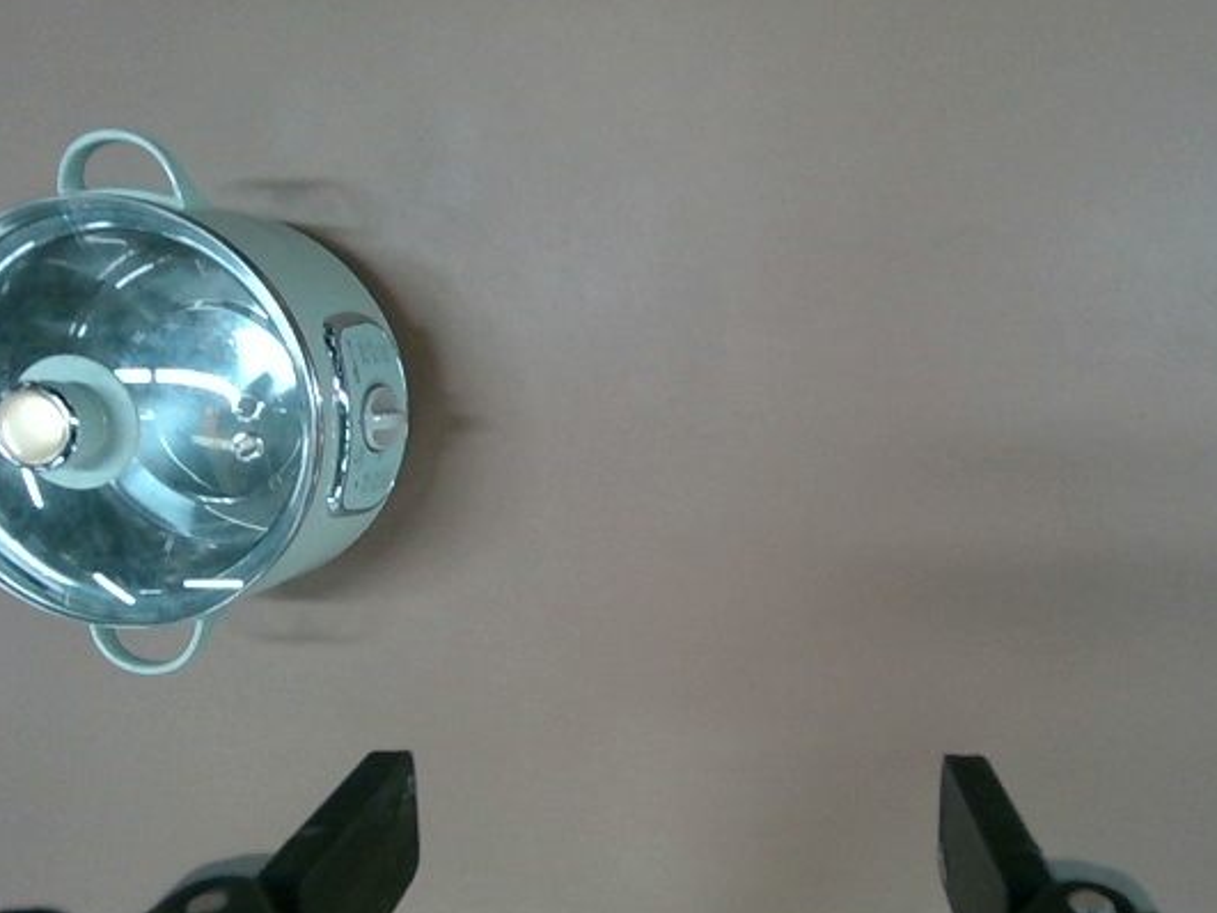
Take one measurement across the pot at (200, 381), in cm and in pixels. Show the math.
Actual size: about 25.9 cm
Edge pixels: (27, 600), (281, 226)
Apparent size = sqrt((281 - 27)^2 + (600 - 226)^2) = 452 px
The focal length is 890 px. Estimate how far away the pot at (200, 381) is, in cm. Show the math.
Depth = focal length * actual size / apparent size = 890 * 25.9 / 452 = 51.0 cm
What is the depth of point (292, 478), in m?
0.52
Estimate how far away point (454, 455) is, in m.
0.62
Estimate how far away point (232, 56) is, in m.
0.59
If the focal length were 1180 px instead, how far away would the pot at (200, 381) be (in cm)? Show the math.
Depth = focal length * actual size / apparent size = 1180 * 25.9 / 452 = 67.6 cm
